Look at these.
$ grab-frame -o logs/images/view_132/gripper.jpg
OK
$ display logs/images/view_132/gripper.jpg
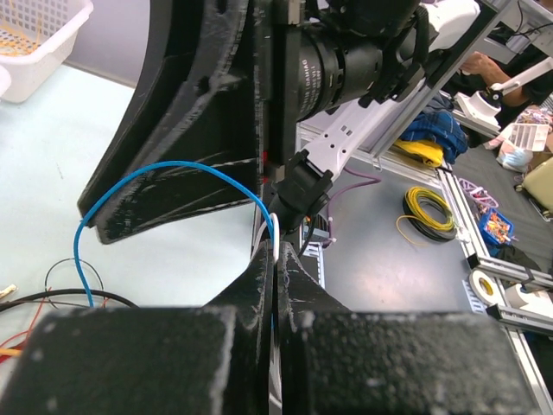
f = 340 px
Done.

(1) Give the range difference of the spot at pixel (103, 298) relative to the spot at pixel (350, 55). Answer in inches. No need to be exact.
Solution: Just about 8 inches.
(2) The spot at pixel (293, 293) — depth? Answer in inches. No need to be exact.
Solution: 3 inches or so.
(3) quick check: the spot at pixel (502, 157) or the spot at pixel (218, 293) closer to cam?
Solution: The spot at pixel (218, 293) sits closer.
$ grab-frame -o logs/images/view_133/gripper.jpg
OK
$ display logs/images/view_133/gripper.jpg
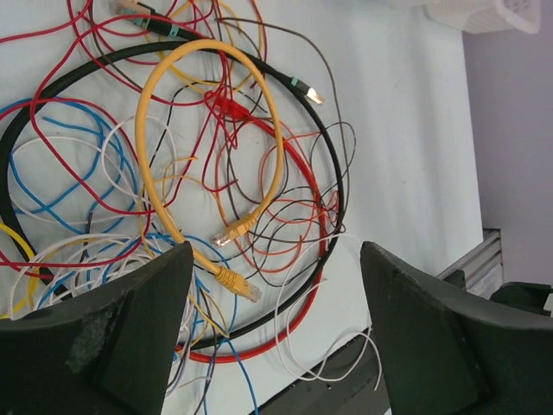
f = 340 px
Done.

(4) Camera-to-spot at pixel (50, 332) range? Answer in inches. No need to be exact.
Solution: It's 2 inches away.
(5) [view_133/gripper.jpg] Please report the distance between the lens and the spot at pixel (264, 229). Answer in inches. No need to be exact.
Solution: Its depth is about 12 inches.
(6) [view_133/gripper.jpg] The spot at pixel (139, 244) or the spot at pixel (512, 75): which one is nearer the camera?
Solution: Pretty sure it's the spot at pixel (139, 244).
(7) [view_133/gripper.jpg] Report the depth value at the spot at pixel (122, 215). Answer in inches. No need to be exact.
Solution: Close to 9 inches.
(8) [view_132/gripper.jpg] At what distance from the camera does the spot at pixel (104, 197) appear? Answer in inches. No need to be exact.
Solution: Approximately 6 inches.
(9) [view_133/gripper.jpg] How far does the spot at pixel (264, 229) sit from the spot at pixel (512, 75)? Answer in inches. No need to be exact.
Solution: approx 25 inches
